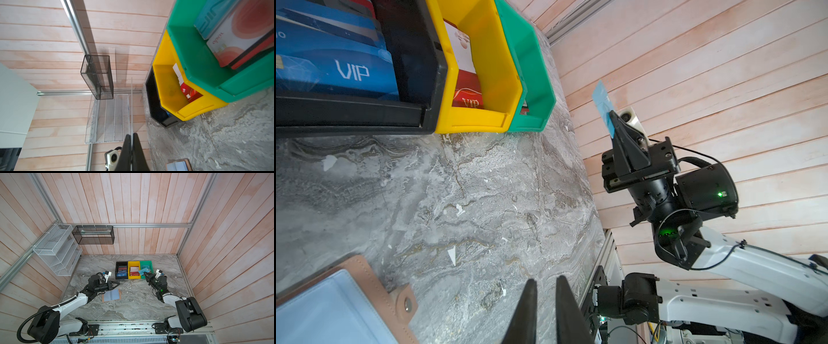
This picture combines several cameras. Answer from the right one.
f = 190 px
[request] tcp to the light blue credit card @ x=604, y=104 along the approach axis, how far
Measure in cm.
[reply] Approx. 20.0 cm.
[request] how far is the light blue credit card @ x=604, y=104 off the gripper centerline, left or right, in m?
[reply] 0.078 m right.
